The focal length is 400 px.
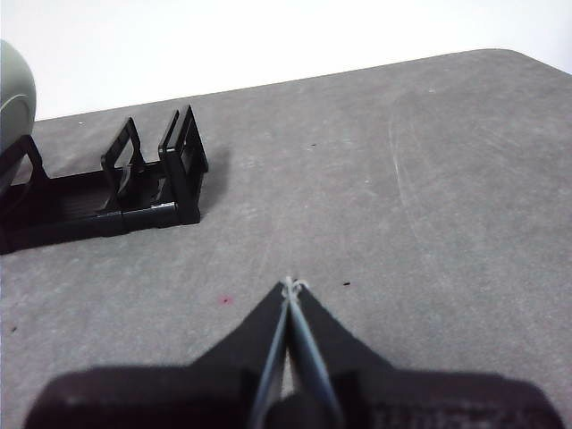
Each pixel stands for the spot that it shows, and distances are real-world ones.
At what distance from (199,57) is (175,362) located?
1.925ft

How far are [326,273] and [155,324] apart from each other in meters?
0.13

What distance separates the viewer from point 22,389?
252mm

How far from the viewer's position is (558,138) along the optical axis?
424mm

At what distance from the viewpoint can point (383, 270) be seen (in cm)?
29.9

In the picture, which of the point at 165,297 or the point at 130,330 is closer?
the point at 130,330

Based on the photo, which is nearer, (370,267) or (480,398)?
(480,398)

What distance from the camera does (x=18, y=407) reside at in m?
0.24

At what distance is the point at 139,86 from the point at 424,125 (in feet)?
1.65

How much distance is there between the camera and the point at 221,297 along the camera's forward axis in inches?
11.74

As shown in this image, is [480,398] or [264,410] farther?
[264,410]

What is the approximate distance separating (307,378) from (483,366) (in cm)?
17.3

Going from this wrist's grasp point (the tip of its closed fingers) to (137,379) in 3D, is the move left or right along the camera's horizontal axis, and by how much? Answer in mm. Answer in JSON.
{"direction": "left", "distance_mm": 21}

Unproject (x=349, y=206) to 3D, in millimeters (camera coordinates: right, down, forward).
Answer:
(52, -7, 374)

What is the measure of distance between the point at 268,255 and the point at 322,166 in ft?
0.50

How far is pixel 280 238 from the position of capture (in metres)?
0.35

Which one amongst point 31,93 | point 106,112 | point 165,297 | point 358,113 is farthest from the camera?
point 106,112

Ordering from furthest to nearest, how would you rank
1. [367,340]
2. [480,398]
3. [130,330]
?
[130,330] → [367,340] → [480,398]

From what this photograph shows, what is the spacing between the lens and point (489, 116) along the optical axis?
1.609ft

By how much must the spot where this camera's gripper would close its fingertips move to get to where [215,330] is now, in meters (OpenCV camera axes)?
(-0.052, 0.053, 0.139)

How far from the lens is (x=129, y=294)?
1.029 feet

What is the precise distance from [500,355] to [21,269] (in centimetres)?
38.4

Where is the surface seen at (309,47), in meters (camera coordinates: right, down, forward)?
(0.029, -0.290, 0.707)

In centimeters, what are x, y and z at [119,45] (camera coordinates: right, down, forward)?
(-29.3, -28.4, 68.4)

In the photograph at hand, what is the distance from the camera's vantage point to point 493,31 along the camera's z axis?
70.2 centimetres

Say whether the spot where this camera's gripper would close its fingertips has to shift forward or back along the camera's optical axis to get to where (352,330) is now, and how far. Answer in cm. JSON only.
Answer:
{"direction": "forward", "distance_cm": 12.4}

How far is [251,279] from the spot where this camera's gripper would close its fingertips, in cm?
18.1
